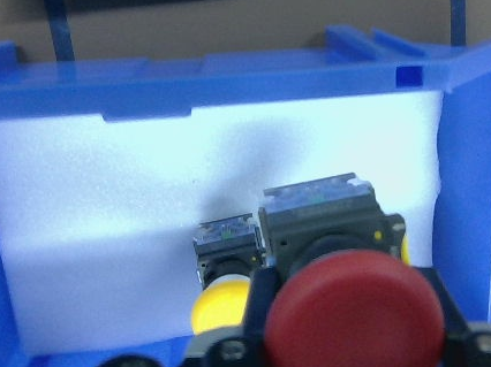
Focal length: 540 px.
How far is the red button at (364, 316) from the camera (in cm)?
12.3
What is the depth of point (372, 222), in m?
0.16
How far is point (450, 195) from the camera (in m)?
0.32
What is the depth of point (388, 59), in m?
0.20
